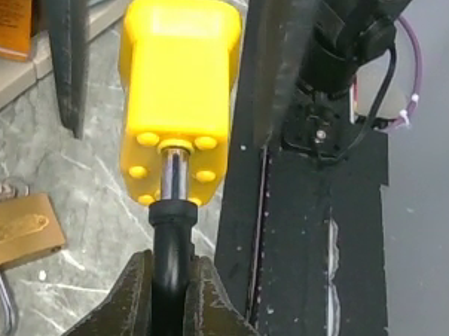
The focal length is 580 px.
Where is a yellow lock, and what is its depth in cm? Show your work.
Position in the image: (179, 61)
Endpoints: (129, 97), (229, 106)
Apparent size = √((229 - 129)² + (106 - 97)²) = 100 px
Actual size ≈ 2.2 cm
Depth = focal length × actual size / apparent size = 580 × 2.2 / 100 = 12.8 cm
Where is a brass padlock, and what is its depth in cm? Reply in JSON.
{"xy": [14, 232], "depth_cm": 45.1}
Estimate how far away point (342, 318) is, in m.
0.488
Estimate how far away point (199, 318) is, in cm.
10.1
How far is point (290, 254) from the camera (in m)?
0.510
